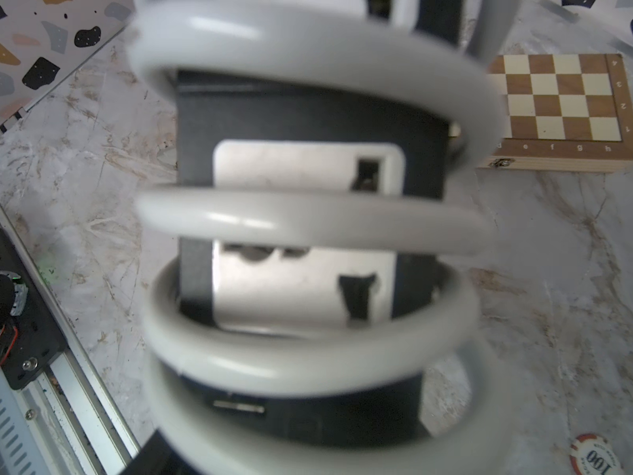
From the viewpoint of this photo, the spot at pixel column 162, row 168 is 33.8 centimetres away.
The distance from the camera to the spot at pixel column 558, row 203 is 31.9 centimetres.
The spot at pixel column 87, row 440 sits 27.4 centimetres from the camera.
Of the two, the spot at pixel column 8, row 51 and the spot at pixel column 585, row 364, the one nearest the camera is the spot at pixel column 585, row 364.
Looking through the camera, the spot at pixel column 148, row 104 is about 36.0 centimetres away.
